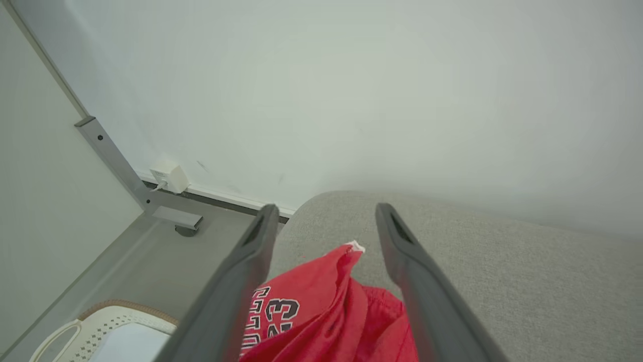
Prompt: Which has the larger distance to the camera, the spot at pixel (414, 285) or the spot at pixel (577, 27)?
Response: The spot at pixel (577, 27).

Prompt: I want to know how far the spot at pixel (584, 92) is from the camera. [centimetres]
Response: 29 centimeters.

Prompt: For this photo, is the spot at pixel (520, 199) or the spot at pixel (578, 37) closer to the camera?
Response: The spot at pixel (578, 37).

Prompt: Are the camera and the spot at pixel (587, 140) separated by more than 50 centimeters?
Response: No.

